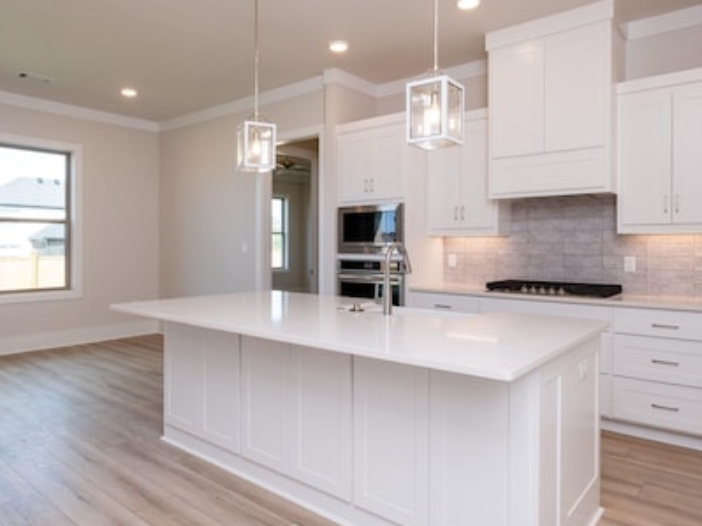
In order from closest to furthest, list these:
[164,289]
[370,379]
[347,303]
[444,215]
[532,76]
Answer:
[370,379] → [347,303] → [532,76] → [444,215] → [164,289]

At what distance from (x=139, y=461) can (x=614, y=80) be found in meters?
3.89

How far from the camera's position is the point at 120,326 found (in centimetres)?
657

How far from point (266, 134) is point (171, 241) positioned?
4265 mm

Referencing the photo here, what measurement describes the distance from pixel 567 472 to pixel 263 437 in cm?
143

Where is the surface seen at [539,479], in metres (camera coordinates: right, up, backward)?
(0.63, -0.72, -1.74)

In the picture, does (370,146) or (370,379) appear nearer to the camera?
(370,379)

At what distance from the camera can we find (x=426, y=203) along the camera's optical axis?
4505mm

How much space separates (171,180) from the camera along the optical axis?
6714 millimetres

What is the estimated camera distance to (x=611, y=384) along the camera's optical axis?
11.1ft

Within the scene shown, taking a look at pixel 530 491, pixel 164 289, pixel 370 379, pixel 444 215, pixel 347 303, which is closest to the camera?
pixel 530 491

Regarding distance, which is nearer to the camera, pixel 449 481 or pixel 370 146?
pixel 449 481

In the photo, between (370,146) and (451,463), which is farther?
(370,146)

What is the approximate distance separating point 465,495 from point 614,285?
2.47 metres

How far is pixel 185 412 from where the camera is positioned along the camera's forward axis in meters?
3.07

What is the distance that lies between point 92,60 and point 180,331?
2933mm

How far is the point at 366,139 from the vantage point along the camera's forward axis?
15.2 ft

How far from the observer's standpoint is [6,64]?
15.0 feet

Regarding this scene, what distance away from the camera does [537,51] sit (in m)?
3.70

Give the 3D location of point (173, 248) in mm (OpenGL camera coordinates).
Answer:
(-2380, 189, -6736)

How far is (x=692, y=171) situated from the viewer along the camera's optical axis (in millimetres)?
3277

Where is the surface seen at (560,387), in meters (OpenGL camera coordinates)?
(0.78, -0.46, -1.93)

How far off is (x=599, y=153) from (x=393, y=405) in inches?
96.1
